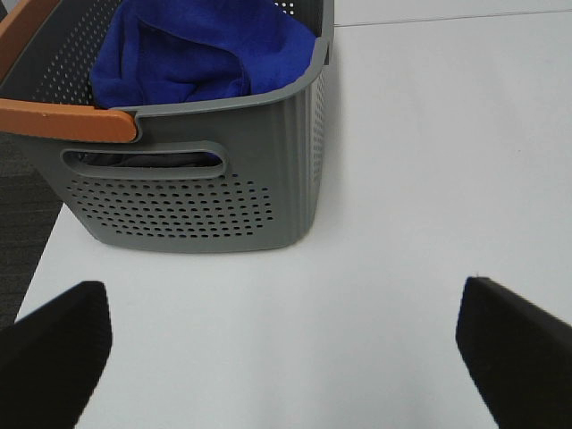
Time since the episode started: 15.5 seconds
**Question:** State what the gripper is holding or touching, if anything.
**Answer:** Nothing visible.

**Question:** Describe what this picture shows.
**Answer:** A grey perforated basket with orange parts and blue fabric inside sits on a white surface, with dark gripper fingers at the lower corners.

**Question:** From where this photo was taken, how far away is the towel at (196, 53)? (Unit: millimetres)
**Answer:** 458 mm

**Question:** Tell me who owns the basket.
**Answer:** Can't tell from the photo.

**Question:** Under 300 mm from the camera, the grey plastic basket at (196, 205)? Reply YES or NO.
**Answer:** NO

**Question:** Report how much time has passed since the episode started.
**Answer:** 15.5 seconds

